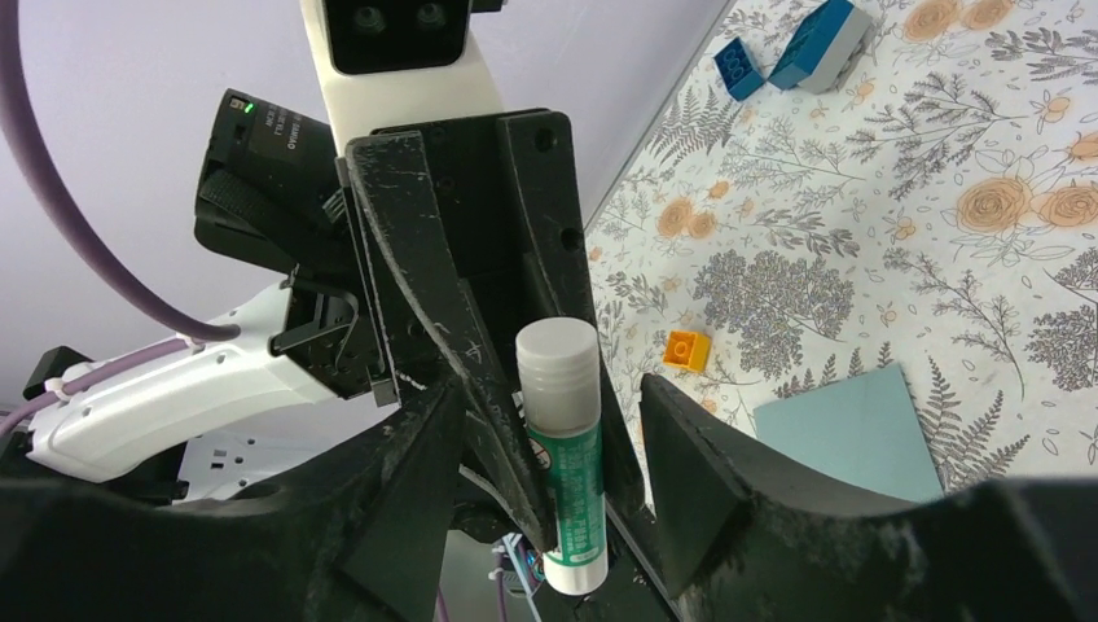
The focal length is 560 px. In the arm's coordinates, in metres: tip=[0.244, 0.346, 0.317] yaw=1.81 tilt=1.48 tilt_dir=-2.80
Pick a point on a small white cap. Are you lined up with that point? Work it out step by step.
Small white cap: pixel (558, 340)
Where the gripper would land if lowered straight down: (590, 400)
Gap right in the image ~ 0.015 m, after correcting for the viewing angle (in raw pixels, the point is left of the landing spot)
Gap up in the image ~ 0.003 m
Image right, in the arm's axes = (cos(yaw), sin(yaw)) = (cos(1.81), sin(1.81)) = (-0.237, 0.972)
Image up, in the arm's axes = (-sin(yaw), cos(yaw)) = (-0.972, -0.237)
Move = gap right * image right + gap up * image up = 0.015 * (-0.237, 0.972) + 0.003 * (-0.972, -0.237) = (-0.006, 0.014) m
New position = tip + move = (0.244, 0.346) + (-0.006, 0.014) = (0.238, 0.360) m
Distance to move = sqrt((-0.006)**2 + 0.014**2) = 0.015 m
Lined up (within 0.02 m)? 0.015 < 0.02, so yes
